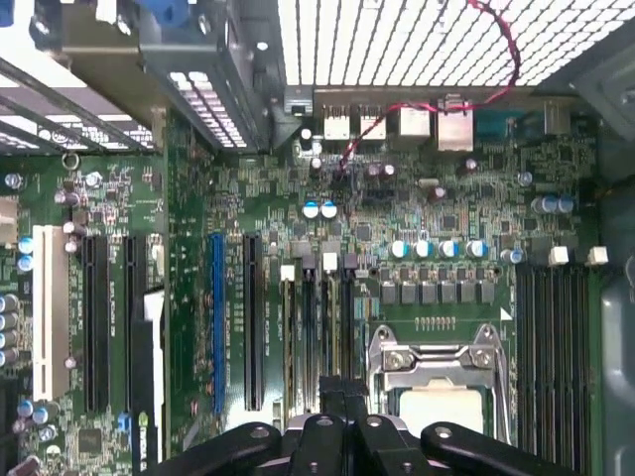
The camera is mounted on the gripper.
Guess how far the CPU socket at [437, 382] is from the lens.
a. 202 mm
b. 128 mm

a. 202 mm

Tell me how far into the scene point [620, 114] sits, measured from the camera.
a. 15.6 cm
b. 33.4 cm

a. 15.6 cm

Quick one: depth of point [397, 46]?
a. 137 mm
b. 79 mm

a. 137 mm

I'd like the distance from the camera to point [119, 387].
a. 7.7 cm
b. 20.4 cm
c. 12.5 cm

b. 20.4 cm

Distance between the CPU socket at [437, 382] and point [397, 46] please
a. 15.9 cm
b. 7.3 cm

a. 15.9 cm

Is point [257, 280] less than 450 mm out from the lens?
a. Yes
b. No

a. Yes

